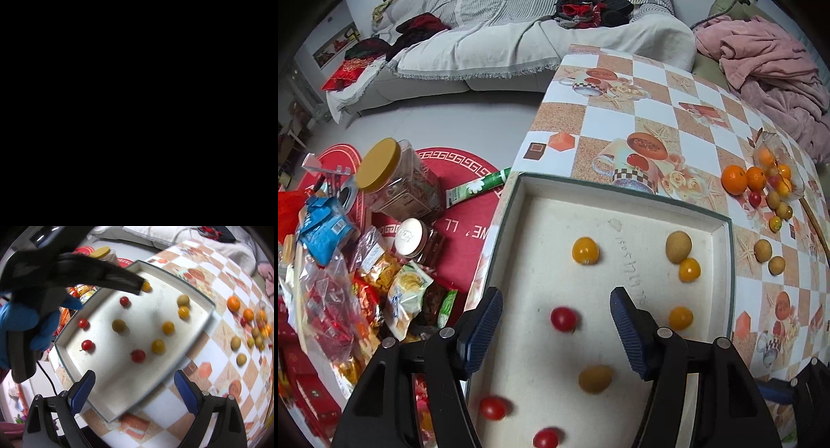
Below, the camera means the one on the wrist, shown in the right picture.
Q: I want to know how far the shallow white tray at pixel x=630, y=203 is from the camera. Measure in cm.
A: 18.2 centimetres
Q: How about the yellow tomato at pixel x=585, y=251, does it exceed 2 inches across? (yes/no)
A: no
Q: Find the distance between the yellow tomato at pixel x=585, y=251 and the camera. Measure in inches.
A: 6.6 inches
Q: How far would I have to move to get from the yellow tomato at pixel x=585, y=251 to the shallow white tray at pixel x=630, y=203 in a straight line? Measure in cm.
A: 6.1 centimetres
